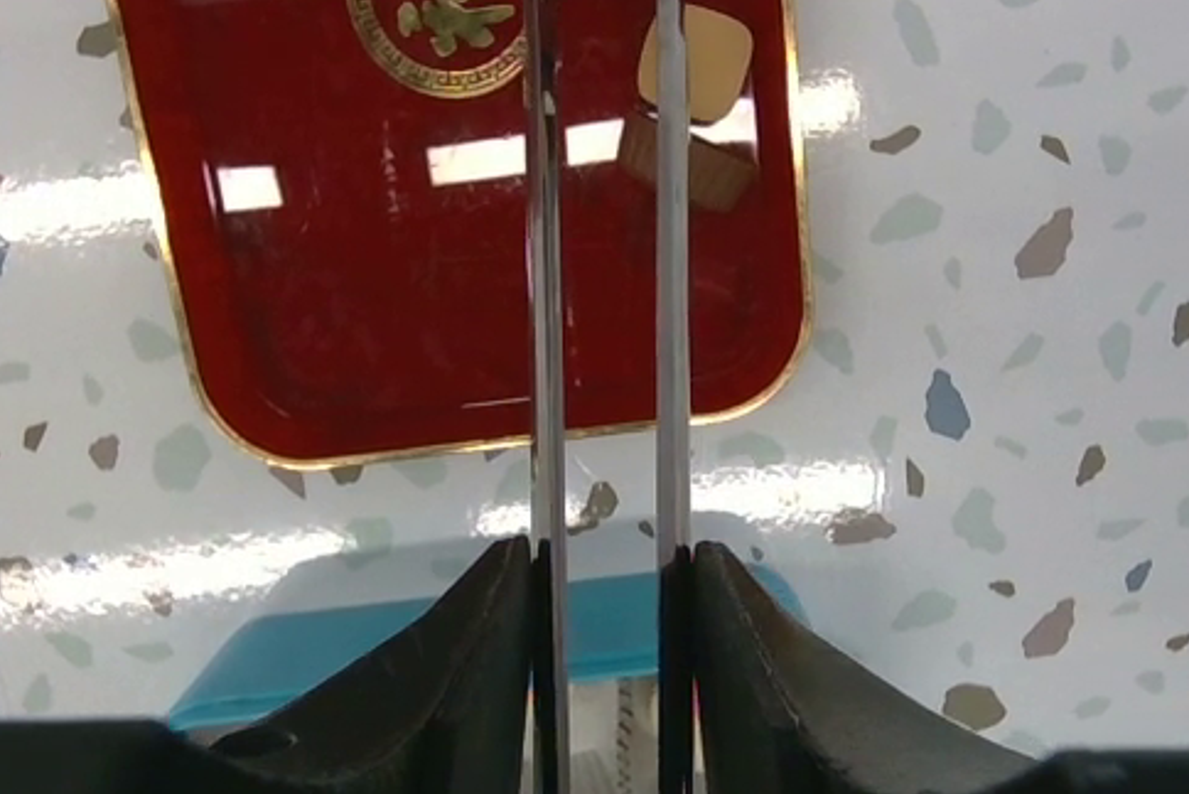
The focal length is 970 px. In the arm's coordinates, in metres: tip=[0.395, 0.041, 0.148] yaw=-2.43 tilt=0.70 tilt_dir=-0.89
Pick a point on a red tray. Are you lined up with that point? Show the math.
Red tray: pixel (337, 151)
Spot straight below the gripper: (608, 438)
Offset right in the picture ≈ -0.073 m
Offset up in the picture ≈ 0.078 m
Picture right, in the arm's axes = (cos(yaw), sin(yaw)) = (cos(-2.43), sin(-2.43)) = (-0.757, -0.653)
Picture up, in the arm's axes = (-sin(yaw), cos(yaw)) = (0.653, -0.757)
Move = offset right · picture right + offset up · picture up = -0.073 · (-0.757, -0.653) + 0.078 · (0.653, -0.757) = (0.106, -0.011) m
New position = tip + move = (0.395, 0.041) + (0.106, -0.011) = (0.501, 0.030) m
Length of the move = √(0.106² + (-0.011)²) = 0.107 m
Lined up (within 0.02 m)? 0.107 ≥ 0.02, so no
